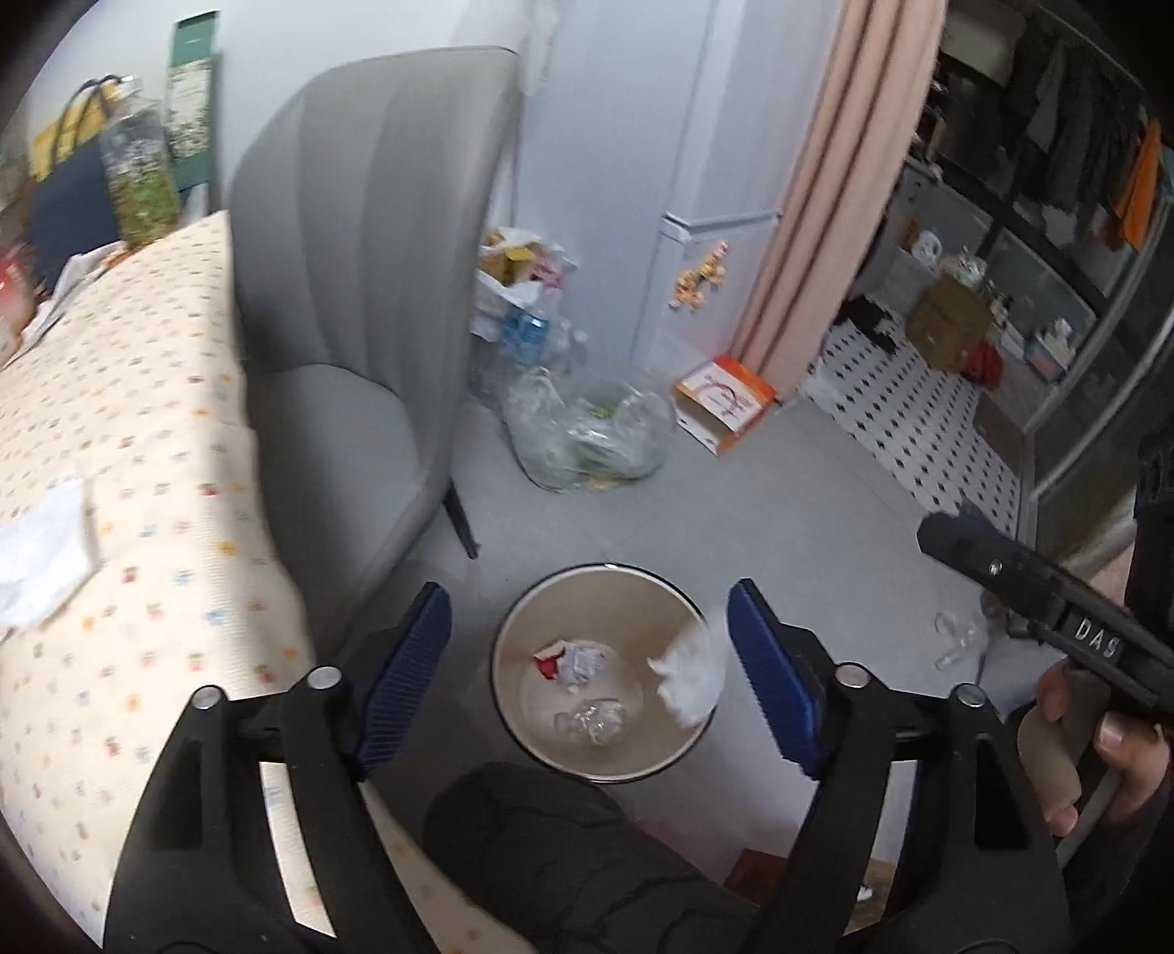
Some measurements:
will need to grip the tissue box at 723,398, how wide is it
Roughly is fine.
=> 22 cm
Which one is closer up, the tissue box at 723,398 or the fridge?
=> the fridge
